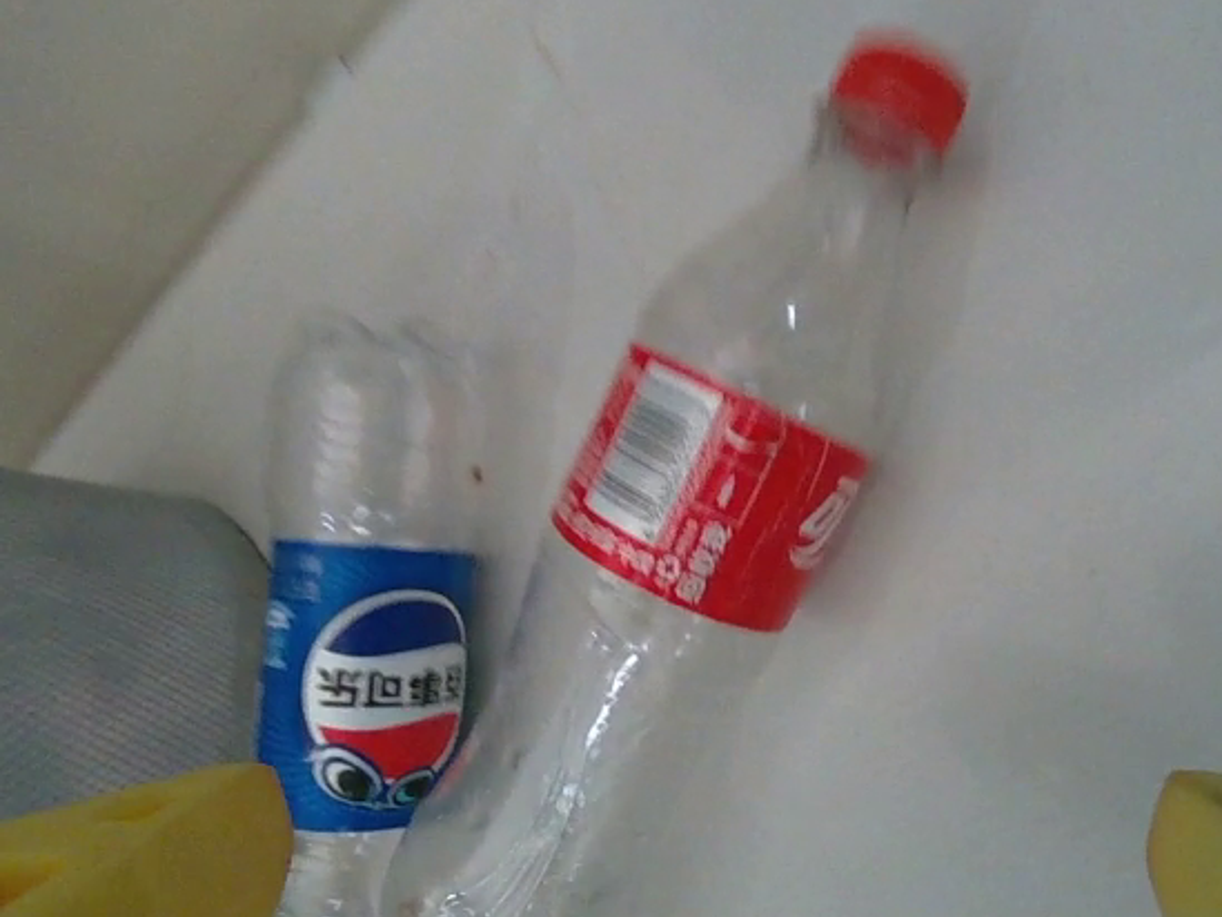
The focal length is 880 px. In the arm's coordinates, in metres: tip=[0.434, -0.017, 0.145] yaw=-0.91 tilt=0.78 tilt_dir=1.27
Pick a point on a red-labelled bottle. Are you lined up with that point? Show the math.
Red-labelled bottle: at (713, 499)
Spot straight below the gripper: (977, 716)
Offset right in the picture ≈ -0.037 m
Offset up in the picture ≈ 0.045 m
Picture right, in the arm's axes = (cos(yaw), sin(yaw)) = (cos(-0.91), sin(-0.91)) = (0.614, -0.790)
Picture up, in the arm's axes = (-sin(yaw), cos(yaw)) = (0.790, 0.614)
Move = offset right · picture right + offset up · picture up = -0.037 · (0.614, -0.790) + 0.045 · (0.790, 0.614) = (0.013, 0.057) m
Goal = tip + move = (0.434, -0.017) + (0.013, 0.057) = (0.447, 0.040) m
Distance to move = √(0.013² + 0.057²) = 0.058 m
Lined up (within 0.02 m)? 0.058 ≥ 0.02, so no
